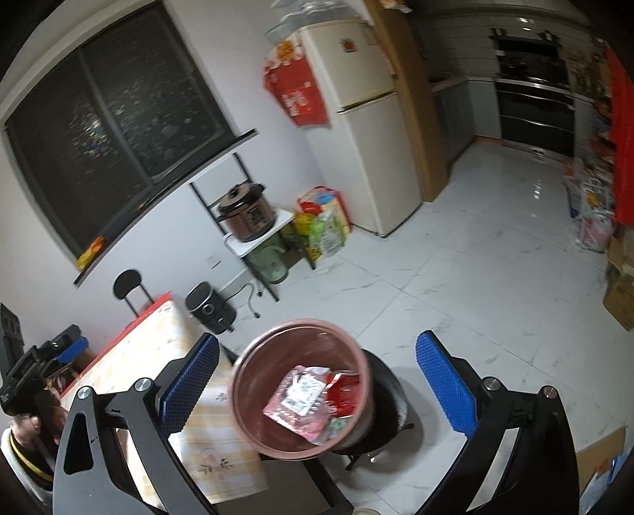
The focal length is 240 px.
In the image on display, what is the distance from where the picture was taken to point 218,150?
135.0cm

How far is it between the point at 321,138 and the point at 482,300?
1263mm

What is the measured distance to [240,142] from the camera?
1.381 metres

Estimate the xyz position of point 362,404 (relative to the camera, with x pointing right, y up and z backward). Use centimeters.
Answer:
(6.6, -19.9, -29.9)

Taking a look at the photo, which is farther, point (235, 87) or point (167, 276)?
point (167, 276)

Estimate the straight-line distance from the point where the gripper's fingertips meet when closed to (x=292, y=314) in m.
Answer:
1.323

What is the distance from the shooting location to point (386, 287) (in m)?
1.295

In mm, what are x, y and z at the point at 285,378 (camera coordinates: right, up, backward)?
(-63, -239, -466)

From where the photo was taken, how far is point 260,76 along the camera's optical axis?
1.233 metres

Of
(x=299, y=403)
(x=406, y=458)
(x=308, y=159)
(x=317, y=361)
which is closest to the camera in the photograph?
(x=299, y=403)

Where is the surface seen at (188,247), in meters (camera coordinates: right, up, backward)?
(-0.835, 0.107, -1.451)

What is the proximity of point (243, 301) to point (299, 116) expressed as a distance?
1.294 m

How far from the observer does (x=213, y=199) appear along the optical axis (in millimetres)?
1431

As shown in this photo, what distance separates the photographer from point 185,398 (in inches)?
2.95

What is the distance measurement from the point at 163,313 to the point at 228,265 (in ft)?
3.636

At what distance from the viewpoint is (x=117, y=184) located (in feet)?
3.622

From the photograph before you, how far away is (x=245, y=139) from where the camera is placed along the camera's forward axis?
4.564ft

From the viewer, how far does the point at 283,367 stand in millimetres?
476

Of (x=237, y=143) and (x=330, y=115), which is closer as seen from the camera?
(x=330, y=115)

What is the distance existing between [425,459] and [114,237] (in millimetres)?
1936

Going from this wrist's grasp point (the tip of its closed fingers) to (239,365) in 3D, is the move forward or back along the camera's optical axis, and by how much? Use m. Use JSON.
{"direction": "forward", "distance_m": 0.295}

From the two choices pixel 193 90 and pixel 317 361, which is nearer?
pixel 317 361

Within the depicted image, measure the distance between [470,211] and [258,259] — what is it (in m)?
1.474

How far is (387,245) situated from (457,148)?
4.632ft

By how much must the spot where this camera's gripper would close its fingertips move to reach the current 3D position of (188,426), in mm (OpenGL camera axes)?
(-217, -242, -177)

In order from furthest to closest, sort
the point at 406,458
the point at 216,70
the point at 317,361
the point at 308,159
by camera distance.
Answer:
the point at 308,159, the point at 216,70, the point at 406,458, the point at 317,361

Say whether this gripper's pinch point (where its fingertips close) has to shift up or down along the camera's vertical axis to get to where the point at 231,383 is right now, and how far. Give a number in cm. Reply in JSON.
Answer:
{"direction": "down", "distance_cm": 18.7}
